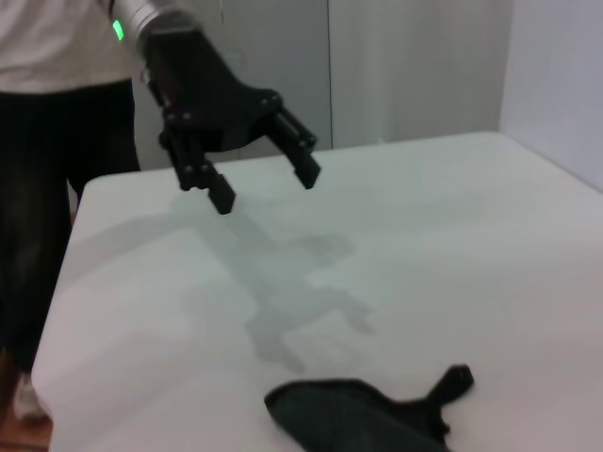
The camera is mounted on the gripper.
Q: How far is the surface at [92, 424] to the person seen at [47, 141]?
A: ~32.4 inches
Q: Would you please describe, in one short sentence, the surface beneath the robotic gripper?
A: The surface is a plain white tabletop.
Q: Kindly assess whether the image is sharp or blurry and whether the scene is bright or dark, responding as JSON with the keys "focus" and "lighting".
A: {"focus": "blurry", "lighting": "bright"}
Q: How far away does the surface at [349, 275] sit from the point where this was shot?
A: ~20.6 inches
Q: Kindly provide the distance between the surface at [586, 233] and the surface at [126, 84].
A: ~35.1 inches
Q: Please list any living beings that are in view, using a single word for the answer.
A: Person
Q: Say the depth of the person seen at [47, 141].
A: ~42.0 inches
